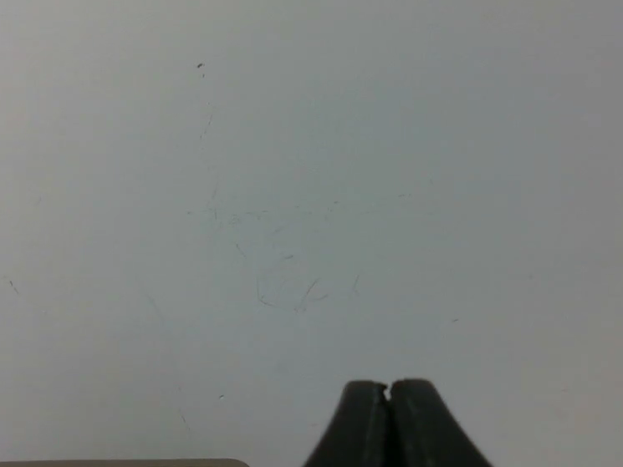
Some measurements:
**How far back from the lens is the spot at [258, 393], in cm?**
68.5 cm

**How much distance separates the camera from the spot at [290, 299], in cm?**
65.3 cm

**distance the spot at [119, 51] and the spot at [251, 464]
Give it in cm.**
38.2 cm

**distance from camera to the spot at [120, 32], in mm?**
615 mm

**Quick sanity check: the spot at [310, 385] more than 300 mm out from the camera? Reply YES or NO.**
YES

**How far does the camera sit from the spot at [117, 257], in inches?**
26.5 in

